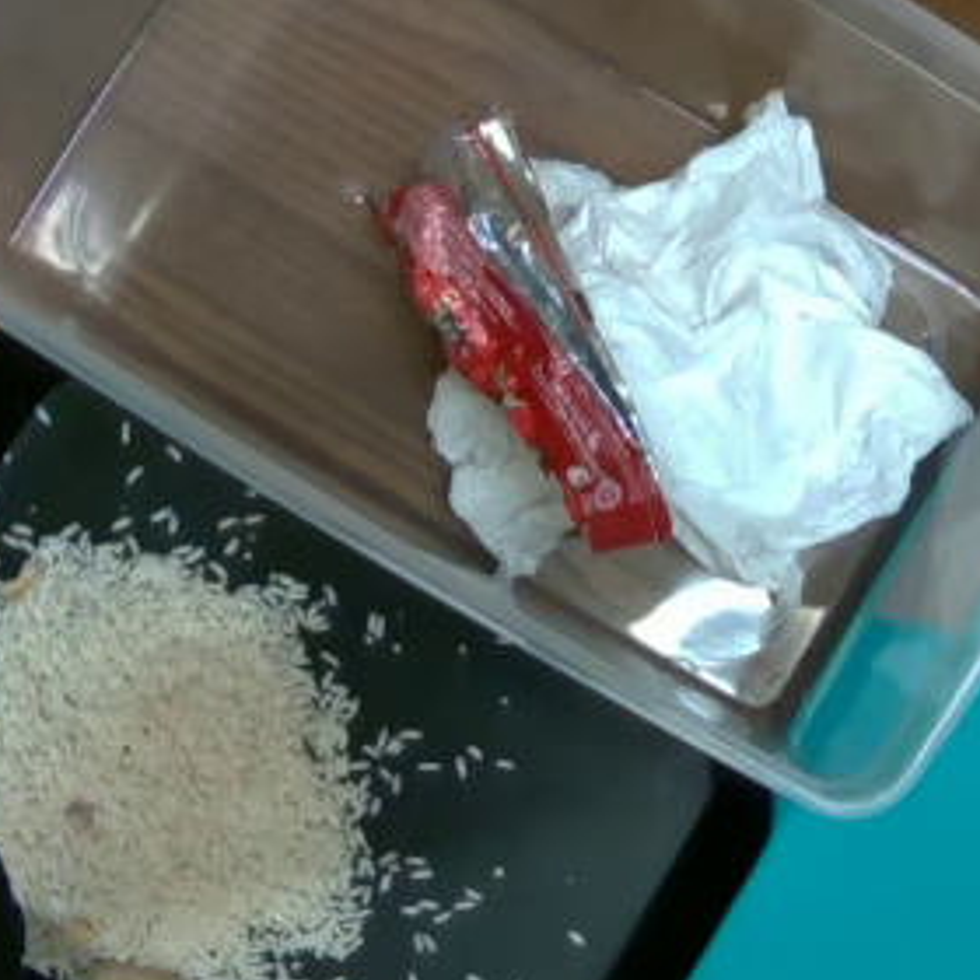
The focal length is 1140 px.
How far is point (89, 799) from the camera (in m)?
0.351
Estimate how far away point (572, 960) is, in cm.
35.9
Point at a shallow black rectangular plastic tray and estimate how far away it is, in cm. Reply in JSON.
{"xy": [621, 827], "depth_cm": 36.2}
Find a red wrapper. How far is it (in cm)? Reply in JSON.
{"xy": [498, 295], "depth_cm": 32.4}
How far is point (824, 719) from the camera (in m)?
0.347
